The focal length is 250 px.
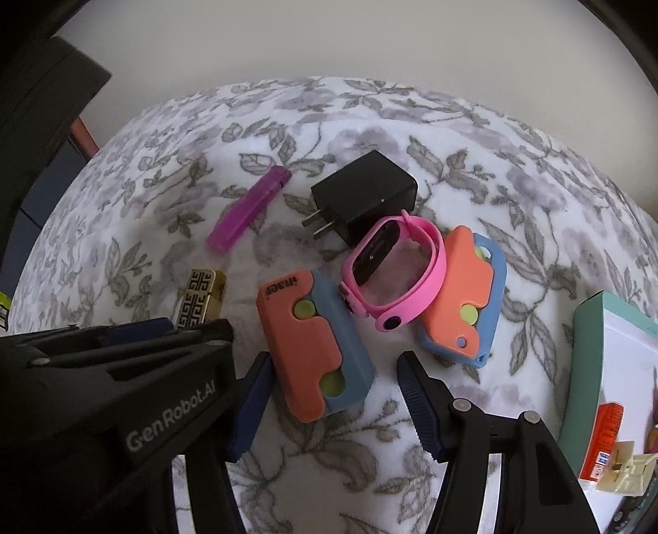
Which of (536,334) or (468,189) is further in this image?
(468,189)

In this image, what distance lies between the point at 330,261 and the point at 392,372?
0.072 meters

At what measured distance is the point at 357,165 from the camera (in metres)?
0.143

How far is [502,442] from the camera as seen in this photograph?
0.052 metres

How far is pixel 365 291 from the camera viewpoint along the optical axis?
0.456 ft

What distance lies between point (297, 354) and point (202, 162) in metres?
0.224

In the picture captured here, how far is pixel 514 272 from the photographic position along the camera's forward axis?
0.133 meters

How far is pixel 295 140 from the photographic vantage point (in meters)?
0.202

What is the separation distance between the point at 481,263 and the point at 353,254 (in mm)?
69

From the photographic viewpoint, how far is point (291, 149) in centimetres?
19.8

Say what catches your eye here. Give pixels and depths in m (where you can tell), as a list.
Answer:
- red-orange tube [602, 442]
- orange case [312, 349]: 0.107 m

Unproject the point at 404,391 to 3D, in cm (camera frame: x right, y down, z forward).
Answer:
(3.1, 4.5, 10.4)

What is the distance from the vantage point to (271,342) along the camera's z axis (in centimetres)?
11.4

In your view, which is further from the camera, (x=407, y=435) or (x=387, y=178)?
(x=387, y=178)

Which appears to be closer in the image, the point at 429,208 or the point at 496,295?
the point at 496,295

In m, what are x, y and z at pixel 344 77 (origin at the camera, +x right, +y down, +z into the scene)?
(0.016, -0.306, 0.270)

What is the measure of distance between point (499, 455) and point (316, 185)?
0.188 metres

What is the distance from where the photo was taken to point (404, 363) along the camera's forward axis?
10.4 cm
